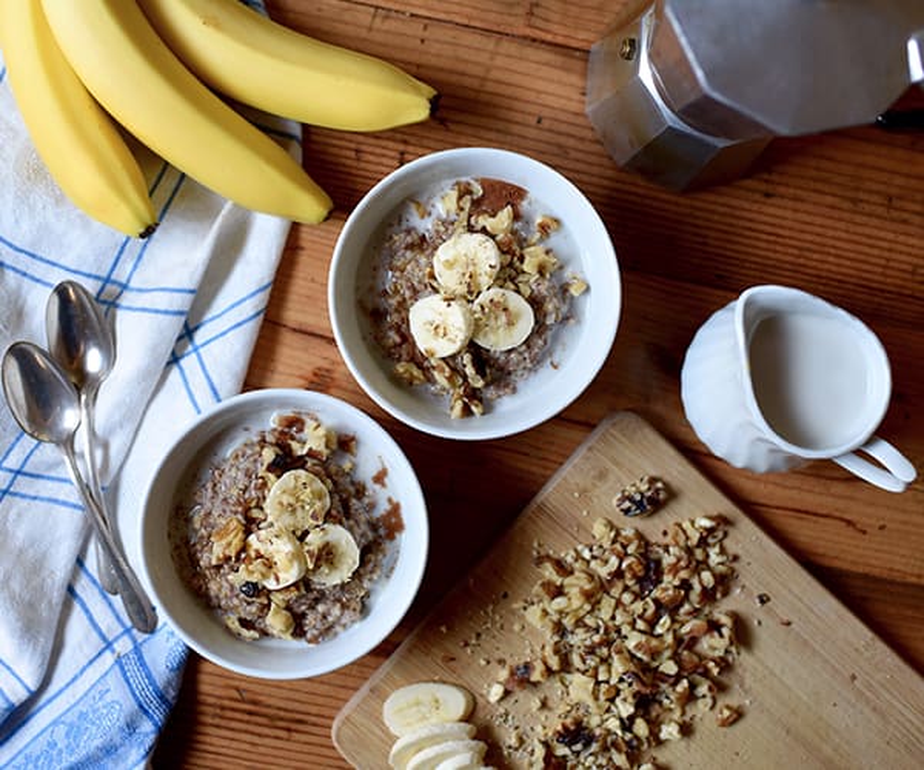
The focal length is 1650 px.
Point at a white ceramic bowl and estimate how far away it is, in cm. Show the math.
Pixel: (565, 342)
Opposite edges: (331, 274), (618, 311)
Span in pixels = √((618 − 331)² + (311 − 274)²) = 289 px
Real span ≈ 13.7 cm
Distance = focal length × real span ÷ span in pixels = 1650 × 13.7 ÷ 289 = 78.2 cm
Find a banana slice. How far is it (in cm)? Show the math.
Pixel: (425, 706)
Opposite edges: (382, 713), (473, 698)
Span in pixels = √((473 − 382)² + (713 − 698)²) = 92 px
Real span ≈ 4.5 cm
Distance = focal length × real span ÷ span in pixels = 1650 × 4.5 ÷ 92 = 80.7 cm
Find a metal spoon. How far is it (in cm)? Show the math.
Pixel: (85, 373)
Opposite edges: (73, 281), (110, 592)
Span in pixels = √((110 − 73)² + (592 − 281)²) = 313 px
Real span ≈ 15.0 cm
Distance = focal length × real span ÷ span in pixels = 1650 × 15.0 ÷ 313 = 79.1 cm
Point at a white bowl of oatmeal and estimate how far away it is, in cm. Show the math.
Pixel: (473, 293)
Opposite edges: (350, 370), (599, 219)
Span in pixels = √((599 − 350)² + (370 − 219)²) = 291 px
Real span ≈ 13.8 cm
Distance = focal length × real span ÷ span in pixels = 1650 × 13.8 ÷ 291 = 78.2 cm
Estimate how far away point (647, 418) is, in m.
0.822
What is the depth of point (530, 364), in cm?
78.8
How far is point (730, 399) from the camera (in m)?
0.769
